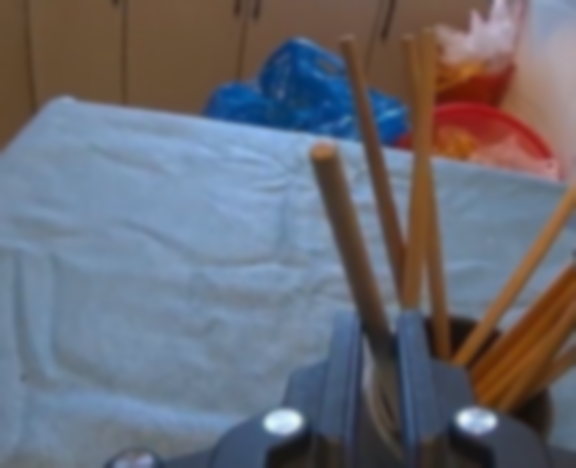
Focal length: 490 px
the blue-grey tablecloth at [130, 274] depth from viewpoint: 13 inches
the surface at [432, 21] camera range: 49 inches
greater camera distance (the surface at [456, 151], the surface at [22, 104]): the surface at [22, 104]
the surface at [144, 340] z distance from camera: 12 inches
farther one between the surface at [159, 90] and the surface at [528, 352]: the surface at [159, 90]
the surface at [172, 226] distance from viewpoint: 15 inches
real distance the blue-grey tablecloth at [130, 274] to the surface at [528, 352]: 10 inches
